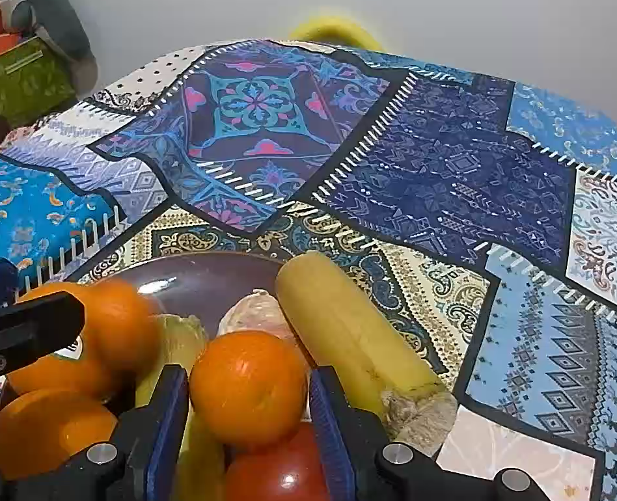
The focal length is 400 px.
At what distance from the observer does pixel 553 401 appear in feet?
0.60

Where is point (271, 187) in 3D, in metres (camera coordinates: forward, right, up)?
(0.320, -0.029, 0.051)

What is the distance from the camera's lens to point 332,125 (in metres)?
0.38

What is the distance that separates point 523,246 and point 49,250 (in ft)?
1.10

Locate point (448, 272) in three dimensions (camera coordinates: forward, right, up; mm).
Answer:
(261, 95, -14)

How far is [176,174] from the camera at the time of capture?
30.3 cm

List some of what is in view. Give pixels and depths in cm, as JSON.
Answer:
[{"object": "tomato", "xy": [284, 491], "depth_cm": 10.9}]

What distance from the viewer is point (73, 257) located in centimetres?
23.5

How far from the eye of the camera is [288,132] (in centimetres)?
36.2

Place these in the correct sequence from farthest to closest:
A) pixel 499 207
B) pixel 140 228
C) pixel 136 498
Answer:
1. pixel 499 207
2. pixel 140 228
3. pixel 136 498

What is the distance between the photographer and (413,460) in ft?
0.24

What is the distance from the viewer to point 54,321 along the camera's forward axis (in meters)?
0.10

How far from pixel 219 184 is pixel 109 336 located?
7.50 inches

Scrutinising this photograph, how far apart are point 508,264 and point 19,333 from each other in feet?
0.94

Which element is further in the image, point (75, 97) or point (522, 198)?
point (75, 97)

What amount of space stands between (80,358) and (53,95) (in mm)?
1501

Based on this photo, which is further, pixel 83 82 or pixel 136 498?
pixel 83 82

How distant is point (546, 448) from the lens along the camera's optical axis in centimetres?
16.2
